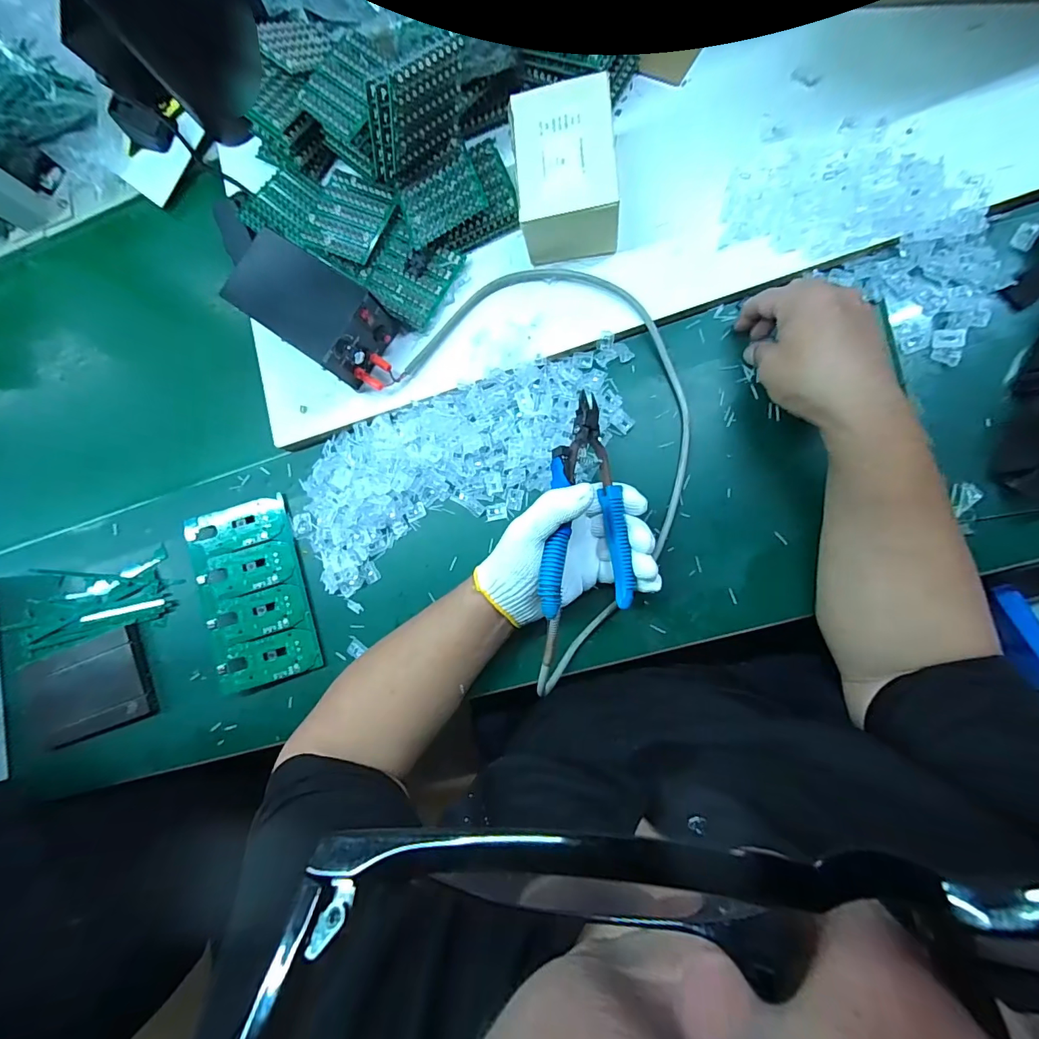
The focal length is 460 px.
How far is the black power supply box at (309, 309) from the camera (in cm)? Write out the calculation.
Edges: (234, 265), (387, 370)
Actual span ≈ 18.0 cm
Span in the image = √((387 − 234)² + (370 − 265)²) = 186 px
Depth = focal length × actual span / span in the image = 460 × 18.0 / 186 = 44.5 cm
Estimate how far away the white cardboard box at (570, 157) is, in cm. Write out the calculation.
Edges: (559, 81), (575, 260)
Actual span ≈ 16.3 cm
Span in the image = √((575 − 559)² + (260 − 81)²) = 180 px
Depth = focal length × actual span / span in the image = 460 × 16.3 / 180 = 41.7 cm
